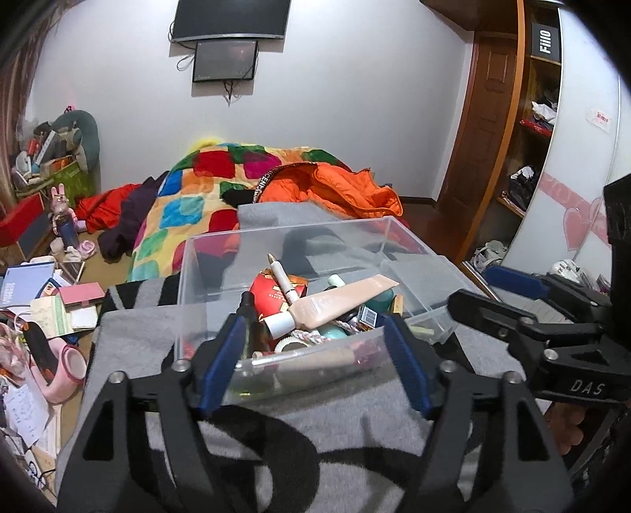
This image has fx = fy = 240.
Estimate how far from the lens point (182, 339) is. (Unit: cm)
13.7 centimeters

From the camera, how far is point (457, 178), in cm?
198.0 centimeters

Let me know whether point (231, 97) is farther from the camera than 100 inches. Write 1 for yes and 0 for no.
0

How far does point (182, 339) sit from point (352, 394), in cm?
14.5 centimeters

